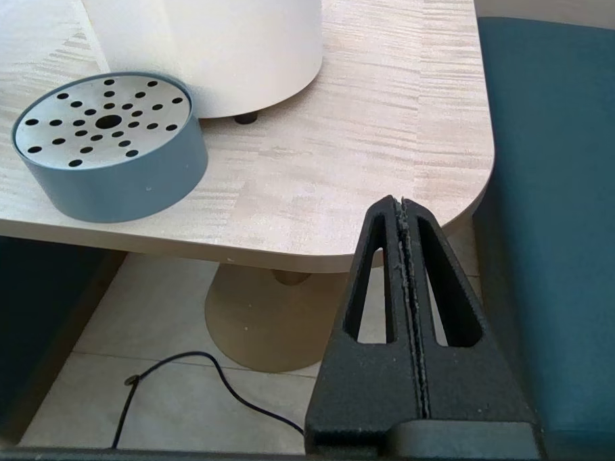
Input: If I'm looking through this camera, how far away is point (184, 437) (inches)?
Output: Roughly 36.4 inches.
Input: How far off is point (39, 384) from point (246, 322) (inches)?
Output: Roughly 17.0 inches.
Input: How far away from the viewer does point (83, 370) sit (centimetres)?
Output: Estimated at 103.9 centimetres.
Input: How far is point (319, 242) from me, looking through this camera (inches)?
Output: I'd say 12.1 inches.
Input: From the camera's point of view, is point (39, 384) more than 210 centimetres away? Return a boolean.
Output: False
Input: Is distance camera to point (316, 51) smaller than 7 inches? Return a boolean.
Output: False
